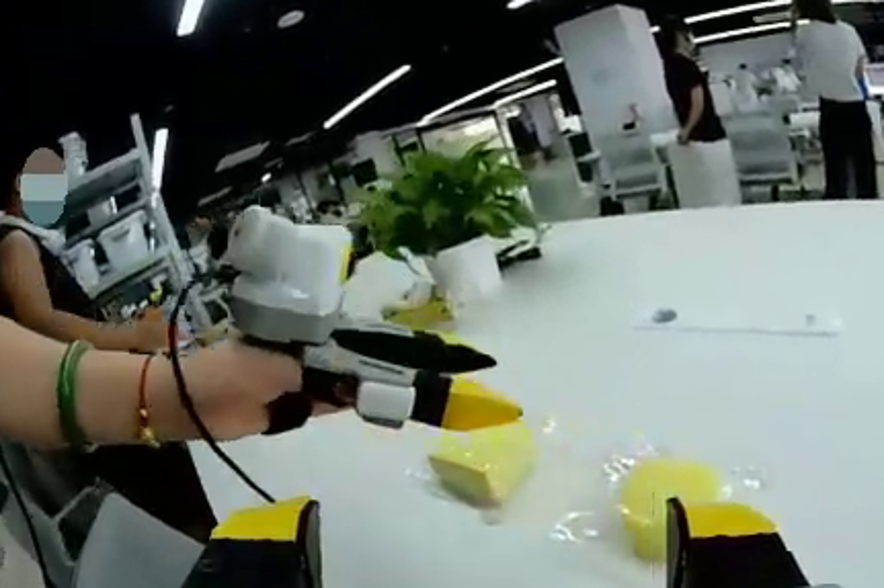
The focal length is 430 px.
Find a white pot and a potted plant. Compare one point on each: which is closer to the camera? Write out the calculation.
White pot: at (464, 271), depth ≈ 87.3 cm
Potted plant: at (442, 210), depth ≈ 76.3 cm
Compare the depths: 76.3 < 87.3
Closer to the camera: potted plant
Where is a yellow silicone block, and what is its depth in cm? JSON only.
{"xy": [487, 464], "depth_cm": 37.1}
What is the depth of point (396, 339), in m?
0.300
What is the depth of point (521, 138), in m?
5.166
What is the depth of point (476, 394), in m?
0.264
